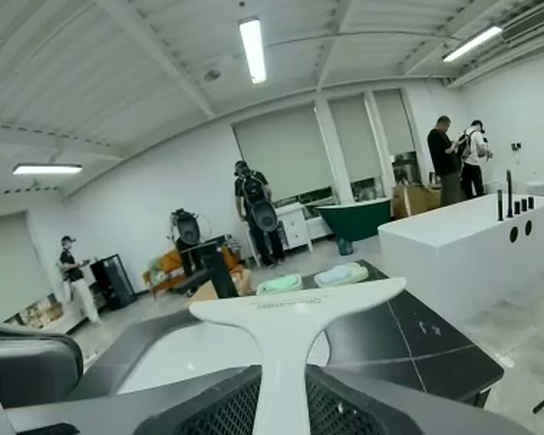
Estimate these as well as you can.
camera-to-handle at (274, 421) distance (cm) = 7
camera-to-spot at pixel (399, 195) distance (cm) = 323
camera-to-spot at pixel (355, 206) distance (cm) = 319
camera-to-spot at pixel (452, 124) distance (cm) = 346
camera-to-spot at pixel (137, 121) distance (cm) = 307
